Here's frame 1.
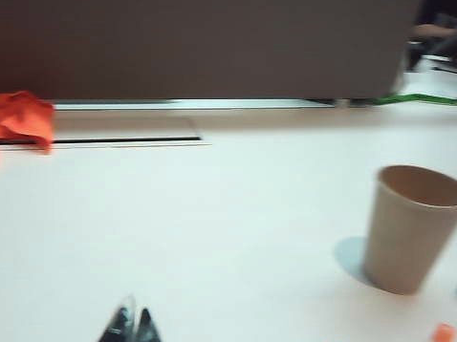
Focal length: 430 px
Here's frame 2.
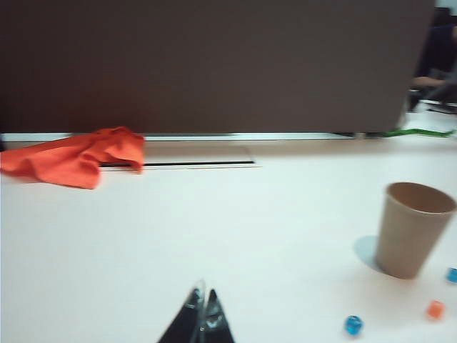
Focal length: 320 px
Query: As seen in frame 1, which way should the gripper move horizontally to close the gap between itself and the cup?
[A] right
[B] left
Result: A
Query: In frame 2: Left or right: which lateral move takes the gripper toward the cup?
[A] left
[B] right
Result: B
